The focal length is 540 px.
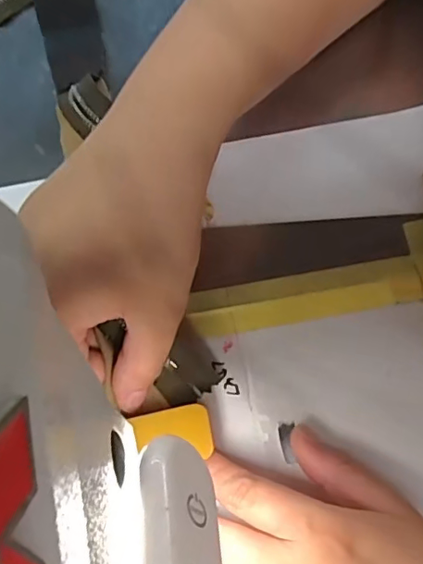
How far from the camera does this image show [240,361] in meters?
0.261

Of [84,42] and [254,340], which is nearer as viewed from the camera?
[254,340]

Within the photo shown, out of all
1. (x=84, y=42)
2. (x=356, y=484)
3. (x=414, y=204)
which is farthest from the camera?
(x=84, y=42)

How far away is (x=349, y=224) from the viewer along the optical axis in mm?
285

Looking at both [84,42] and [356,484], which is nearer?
[356,484]

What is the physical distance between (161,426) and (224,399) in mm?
38

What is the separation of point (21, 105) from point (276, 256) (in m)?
0.162

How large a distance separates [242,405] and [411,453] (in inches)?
3.28

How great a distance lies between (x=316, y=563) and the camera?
7.15 inches

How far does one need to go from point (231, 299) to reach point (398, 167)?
0.116m

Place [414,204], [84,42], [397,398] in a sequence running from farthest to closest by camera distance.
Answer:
[84,42], [414,204], [397,398]

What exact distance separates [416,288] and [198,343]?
4.43 inches

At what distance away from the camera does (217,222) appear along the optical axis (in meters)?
0.288

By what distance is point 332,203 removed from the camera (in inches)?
11.35

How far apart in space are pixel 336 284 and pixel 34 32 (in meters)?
0.223

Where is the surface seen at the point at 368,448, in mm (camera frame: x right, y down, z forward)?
(75, 80, 243)

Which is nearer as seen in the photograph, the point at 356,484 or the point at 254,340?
the point at 356,484

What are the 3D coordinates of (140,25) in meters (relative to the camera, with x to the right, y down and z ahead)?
(-0.038, -0.141, 0.337)

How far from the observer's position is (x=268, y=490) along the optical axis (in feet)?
0.666

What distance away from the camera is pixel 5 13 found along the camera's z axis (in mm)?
346

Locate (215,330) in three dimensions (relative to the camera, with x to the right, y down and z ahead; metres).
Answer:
(0.003, 0.026, 0.268)

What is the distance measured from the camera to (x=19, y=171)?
30.6cm

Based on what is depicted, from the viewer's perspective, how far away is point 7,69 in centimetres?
33.3
